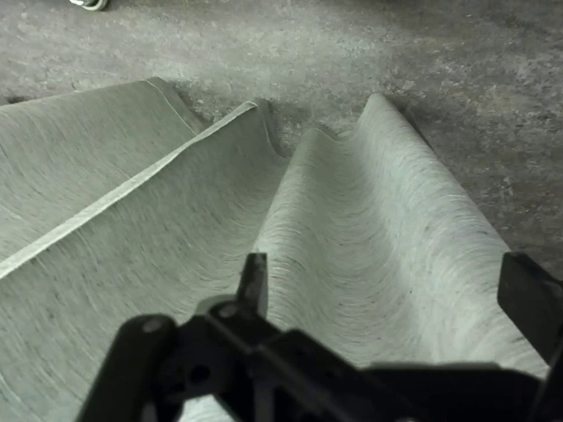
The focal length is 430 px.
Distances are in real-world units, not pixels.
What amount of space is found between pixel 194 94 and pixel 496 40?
856mm

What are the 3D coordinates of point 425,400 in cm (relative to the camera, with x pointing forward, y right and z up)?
(8.5, 2.9, -3.8)

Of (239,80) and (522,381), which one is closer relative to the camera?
(522,381)

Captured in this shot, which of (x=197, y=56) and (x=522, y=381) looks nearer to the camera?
(x=522, y=381)

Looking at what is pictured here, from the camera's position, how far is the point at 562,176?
3.893 ft

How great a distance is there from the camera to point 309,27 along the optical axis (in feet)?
3.913

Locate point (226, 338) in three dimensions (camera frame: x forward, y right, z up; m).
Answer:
(0.105, -0.013, -0.031)

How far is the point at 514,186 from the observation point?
1.220m

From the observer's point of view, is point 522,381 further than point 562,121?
No

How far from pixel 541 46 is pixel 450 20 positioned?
246 millimetres

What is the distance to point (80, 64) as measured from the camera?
1335 millimetres

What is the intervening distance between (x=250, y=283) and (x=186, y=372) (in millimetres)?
32

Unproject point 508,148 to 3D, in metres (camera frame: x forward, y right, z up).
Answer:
(1.193, 0.643, 0.177)

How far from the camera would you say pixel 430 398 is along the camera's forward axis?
0.085m

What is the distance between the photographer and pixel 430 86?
3.887 ft

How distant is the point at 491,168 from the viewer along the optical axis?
3.999 ft

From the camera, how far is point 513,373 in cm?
9.2

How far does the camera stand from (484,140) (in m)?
1.200

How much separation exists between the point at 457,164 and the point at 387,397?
1.272 meters

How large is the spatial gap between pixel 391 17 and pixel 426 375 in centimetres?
122.4

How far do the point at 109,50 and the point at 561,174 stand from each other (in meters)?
1.359
